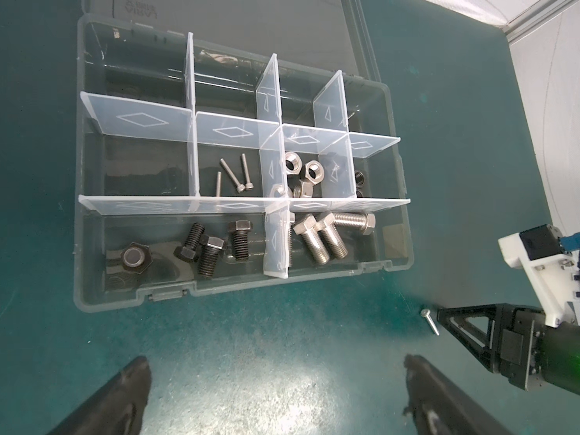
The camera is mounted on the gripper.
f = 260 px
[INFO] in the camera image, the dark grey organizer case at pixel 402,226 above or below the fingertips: above
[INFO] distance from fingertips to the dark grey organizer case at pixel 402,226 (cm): 24
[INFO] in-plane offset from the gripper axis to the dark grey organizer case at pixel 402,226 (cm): 14 right; 4 down
